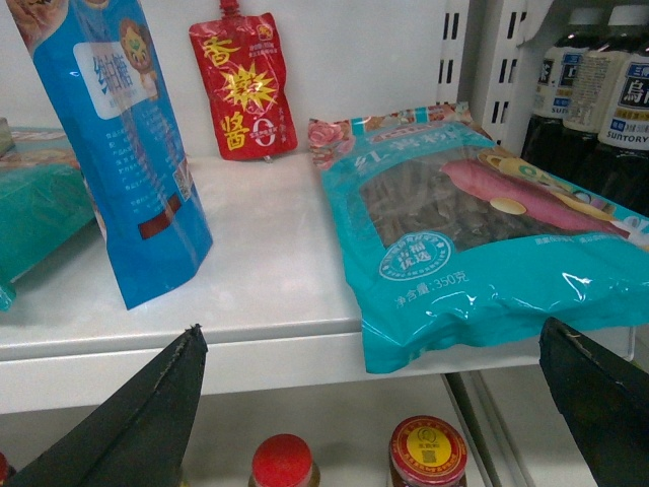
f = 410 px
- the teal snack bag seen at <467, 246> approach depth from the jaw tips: 0.121 m.
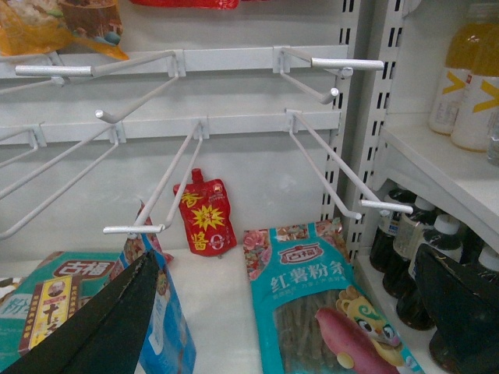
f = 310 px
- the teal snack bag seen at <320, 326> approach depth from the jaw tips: 0.197 m.
